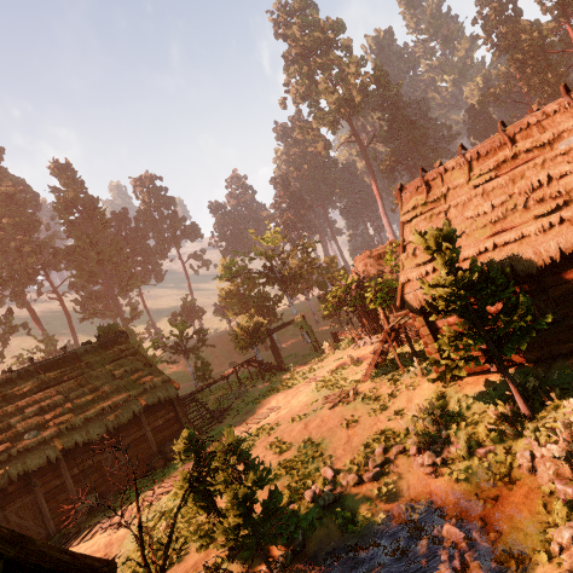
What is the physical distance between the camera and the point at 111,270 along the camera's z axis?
6159cm

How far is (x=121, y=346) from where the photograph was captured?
1012 inches

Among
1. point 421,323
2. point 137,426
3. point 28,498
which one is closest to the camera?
point 421,323

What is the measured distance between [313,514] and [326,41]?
7209 centimetres

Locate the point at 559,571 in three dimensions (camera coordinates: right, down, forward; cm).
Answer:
(482, 499, 678)

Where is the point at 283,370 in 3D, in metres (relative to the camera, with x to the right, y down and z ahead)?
(-0.11, 6.85, 32.73)

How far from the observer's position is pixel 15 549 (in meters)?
5.27

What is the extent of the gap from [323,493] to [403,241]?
9.96 m

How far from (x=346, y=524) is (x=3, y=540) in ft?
28.2

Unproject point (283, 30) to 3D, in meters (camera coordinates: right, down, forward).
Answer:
(-0.41, -47.11, 68.38)

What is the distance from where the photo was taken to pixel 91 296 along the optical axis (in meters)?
56.5

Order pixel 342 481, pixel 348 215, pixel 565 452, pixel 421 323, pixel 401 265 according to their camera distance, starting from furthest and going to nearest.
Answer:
1. pixel 348 215
2. pixel 401 265
3. pixel 421 323
4. pixel 342 481
5. pixel 565 452

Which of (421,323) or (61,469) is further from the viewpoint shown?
(61,469)

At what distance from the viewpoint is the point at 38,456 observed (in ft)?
61.4

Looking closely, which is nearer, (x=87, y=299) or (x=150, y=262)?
(x=87, y=299)

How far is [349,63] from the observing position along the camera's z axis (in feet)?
196

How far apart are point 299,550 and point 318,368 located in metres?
16.6

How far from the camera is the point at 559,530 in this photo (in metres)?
7.25

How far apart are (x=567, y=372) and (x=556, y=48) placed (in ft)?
249

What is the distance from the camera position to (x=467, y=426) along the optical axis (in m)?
12.0

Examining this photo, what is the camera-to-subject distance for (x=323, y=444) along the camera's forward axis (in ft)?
50.5

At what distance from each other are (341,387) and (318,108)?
61.4 meters
